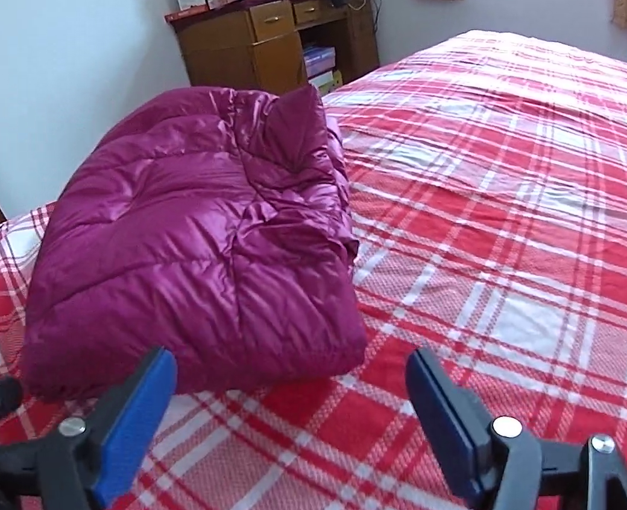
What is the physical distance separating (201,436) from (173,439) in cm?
1.7

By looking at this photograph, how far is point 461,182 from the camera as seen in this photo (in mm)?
317

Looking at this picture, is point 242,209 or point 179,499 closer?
point 179,499

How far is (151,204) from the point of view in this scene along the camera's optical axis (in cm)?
21.4

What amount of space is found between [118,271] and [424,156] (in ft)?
1.014

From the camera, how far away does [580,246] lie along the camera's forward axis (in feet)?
0.765

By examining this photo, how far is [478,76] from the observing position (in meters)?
0.583

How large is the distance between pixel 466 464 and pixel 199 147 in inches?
10.54

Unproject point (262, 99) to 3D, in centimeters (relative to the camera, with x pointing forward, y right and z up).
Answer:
(30.1, -4.3, 13.6)

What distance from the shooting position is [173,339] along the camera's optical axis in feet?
0.519

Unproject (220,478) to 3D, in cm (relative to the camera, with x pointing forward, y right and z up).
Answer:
(15.4, -4.4, -11.1)

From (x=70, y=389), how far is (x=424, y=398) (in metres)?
0.188

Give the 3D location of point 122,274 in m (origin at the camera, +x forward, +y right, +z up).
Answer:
(0.167, -0.095, -0.010)

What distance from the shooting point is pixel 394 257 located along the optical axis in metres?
0.255

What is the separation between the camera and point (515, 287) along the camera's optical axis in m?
0.216

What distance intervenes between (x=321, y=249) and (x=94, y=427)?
13.3cm

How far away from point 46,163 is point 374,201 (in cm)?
168.3

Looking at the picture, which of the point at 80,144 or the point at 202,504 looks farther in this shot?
the point at 80,144

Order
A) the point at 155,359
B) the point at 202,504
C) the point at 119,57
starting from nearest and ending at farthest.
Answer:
the point at 155,359 < the point at 202,504 < the point at 119,57

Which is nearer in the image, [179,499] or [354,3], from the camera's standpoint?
[179,499]

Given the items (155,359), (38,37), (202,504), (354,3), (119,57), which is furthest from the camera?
(354,3)

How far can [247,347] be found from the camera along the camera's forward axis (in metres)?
0.162

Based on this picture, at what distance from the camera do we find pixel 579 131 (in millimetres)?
387
